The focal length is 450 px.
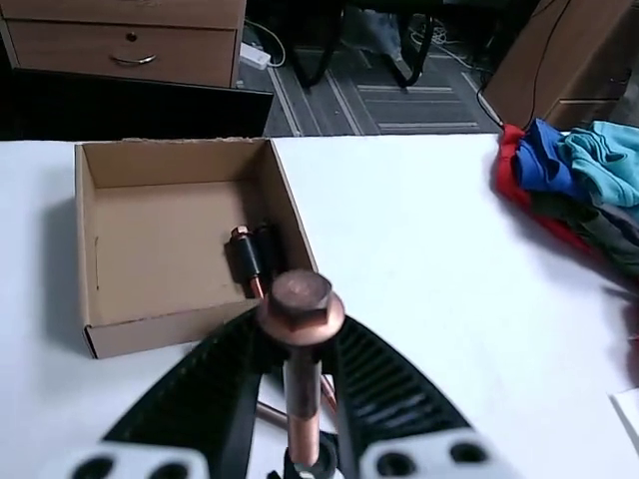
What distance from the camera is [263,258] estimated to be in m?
0.356

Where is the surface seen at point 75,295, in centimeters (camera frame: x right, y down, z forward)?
(-17.2, 4.0, 31.9)

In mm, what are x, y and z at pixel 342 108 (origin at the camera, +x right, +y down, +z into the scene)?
(90, -513, 1767)

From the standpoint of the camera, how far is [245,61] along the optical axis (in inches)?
69.88

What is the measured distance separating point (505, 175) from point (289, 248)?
0.275 meters

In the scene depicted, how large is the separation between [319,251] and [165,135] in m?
0.793

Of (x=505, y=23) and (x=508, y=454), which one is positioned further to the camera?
(x=505, y=23)

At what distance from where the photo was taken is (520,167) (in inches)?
18.93

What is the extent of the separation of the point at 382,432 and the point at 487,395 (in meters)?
0.302

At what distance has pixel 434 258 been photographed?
419mm

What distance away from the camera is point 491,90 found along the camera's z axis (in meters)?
2.010

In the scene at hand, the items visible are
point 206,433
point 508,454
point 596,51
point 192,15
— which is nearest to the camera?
point 206,433

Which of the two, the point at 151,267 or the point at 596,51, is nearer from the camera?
the point at 151,267

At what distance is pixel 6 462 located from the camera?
0.252m

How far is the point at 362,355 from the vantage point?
0.350 ft

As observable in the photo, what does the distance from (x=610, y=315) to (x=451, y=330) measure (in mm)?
171

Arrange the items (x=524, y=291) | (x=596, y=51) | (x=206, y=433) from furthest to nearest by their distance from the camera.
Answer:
(x=596, y=51) > (x=524, y=291) > (x=206, y=433)

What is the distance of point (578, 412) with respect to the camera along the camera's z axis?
1.170 feet

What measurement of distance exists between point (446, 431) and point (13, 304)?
0.321 meters

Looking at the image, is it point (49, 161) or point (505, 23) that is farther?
point (505, 23)

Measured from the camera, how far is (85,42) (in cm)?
103.1

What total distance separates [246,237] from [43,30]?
0.943 m

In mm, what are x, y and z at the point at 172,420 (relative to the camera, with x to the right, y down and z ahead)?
(-28, 34, 85)
